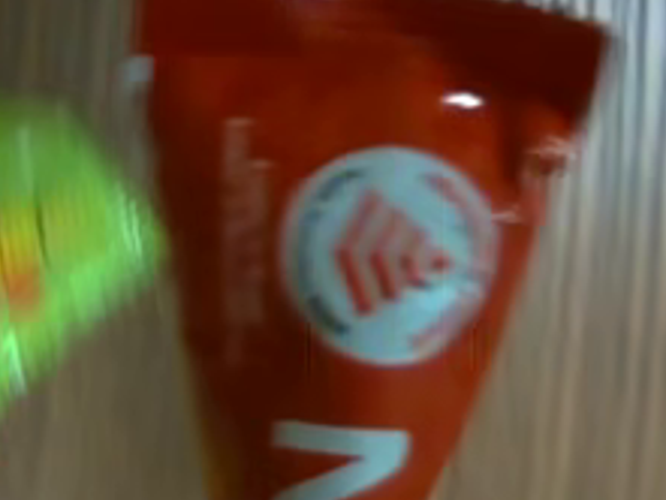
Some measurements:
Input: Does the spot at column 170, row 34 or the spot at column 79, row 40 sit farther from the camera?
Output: The spot at column 79, row 40
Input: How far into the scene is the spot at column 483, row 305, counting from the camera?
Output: 73 millimeters
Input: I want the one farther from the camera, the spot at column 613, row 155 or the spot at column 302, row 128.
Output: The spot at column 613, row 155
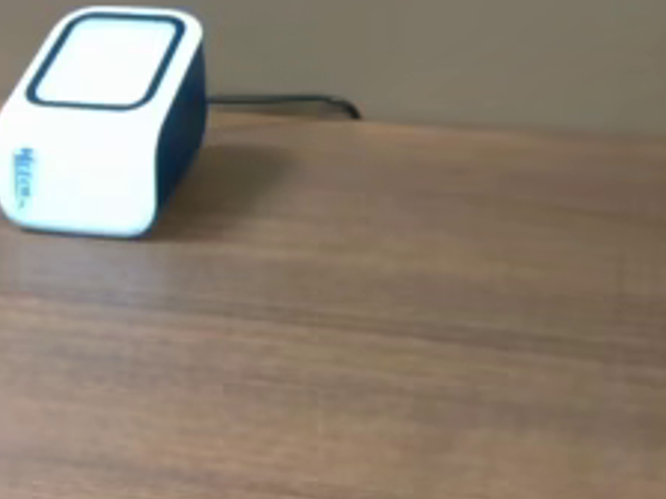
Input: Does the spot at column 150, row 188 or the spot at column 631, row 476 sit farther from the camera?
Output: The spot at column 150, row 188
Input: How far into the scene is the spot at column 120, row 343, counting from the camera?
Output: 435 millimeters
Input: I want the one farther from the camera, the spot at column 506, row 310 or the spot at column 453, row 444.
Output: The spot at column 506, row 310
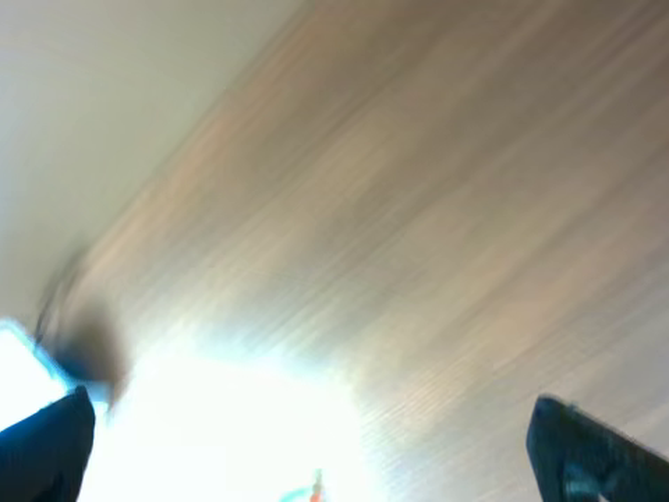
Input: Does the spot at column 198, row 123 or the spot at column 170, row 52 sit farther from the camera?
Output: The spot at column 198, row 123
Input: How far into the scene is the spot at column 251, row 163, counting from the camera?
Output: 479 millimeters
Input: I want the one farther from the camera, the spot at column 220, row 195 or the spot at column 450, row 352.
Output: The spot at column 220, row 195
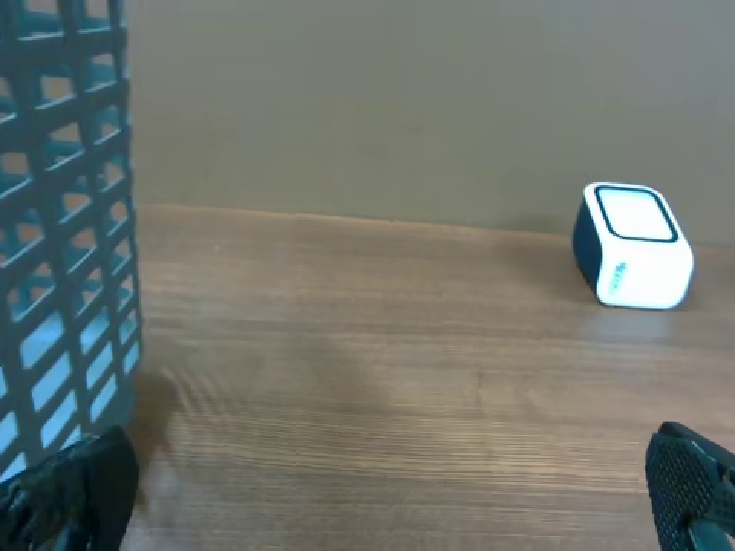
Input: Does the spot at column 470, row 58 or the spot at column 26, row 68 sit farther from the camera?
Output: The spot at column 470, row 58
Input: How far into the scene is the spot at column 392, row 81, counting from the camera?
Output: 540 millimeters
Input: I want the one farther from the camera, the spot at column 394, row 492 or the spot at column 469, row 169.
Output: The spot at column 469, row 169
